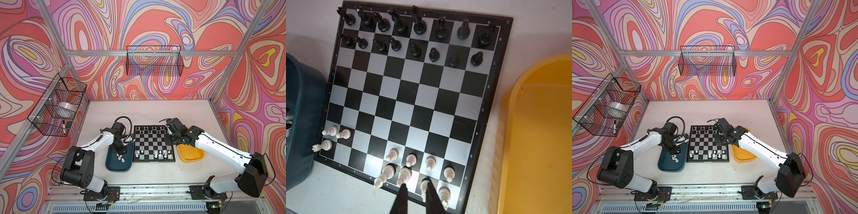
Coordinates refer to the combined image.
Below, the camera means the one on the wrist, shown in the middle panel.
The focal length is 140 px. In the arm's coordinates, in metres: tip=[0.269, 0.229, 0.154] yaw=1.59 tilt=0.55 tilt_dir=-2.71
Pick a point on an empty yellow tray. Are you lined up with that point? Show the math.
Empty yellow tray: pixel (558, 138)
Going straight down, the gripper lands at: (433, 147)
Error right in the picture ≈ 0.170 m
Error up in the picture ≈ 0.017 m
Picture right, in the arm's axes = (cos(yaw), sin(yaw)) = (cos(1.59), sin(1.59)) = (-0.019, 1.000)
Picture up, in the arm's axes = (-sin(yaw), cos(yaw)) = (-1.000, -0.019)
Move = error right × picture right + error up × picture up = 0.170 × (-0.019, 1.000) + 0.017 × (-1.000, -0.019) = (-0.020, 0.170) m
Target = tip + move = (0.269, 0.229) + (-0.020, 0.170) = (0.249, 0.399) m
Distance to move = √((-0.020)² + 0.170²) = 0.171 m
Lined up (within 0.02 m)? 0.171 ≥ 0.02, so no
